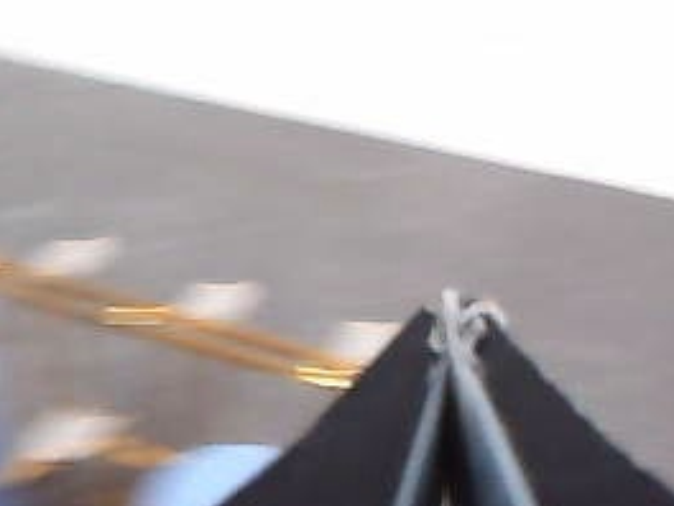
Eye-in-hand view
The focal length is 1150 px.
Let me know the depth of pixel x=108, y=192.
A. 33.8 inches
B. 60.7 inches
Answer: A
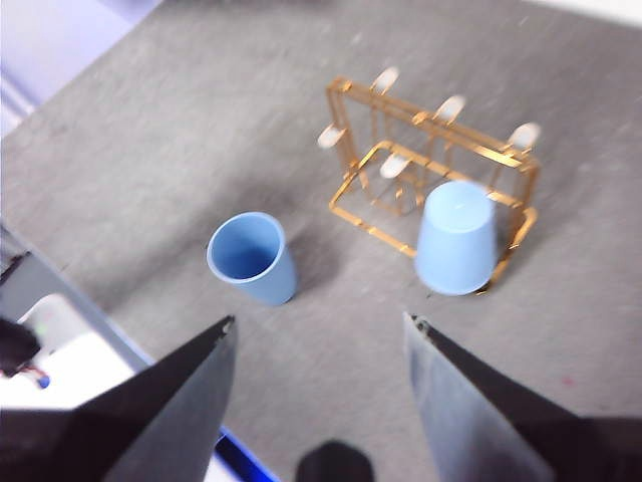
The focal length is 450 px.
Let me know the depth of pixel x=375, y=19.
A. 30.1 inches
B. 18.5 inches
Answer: A
